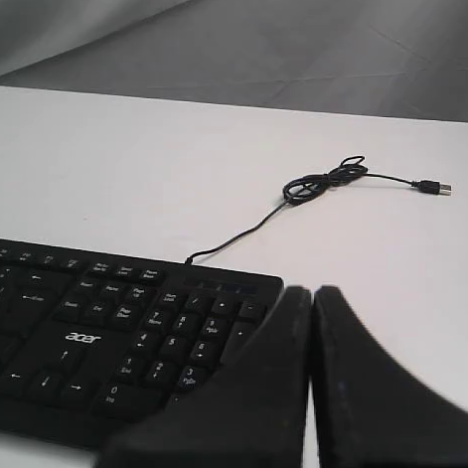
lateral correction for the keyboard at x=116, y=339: left
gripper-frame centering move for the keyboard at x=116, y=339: left 11.7 centimeters; down 10.9 centimeters
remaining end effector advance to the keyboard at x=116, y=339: 16.0 centimeters
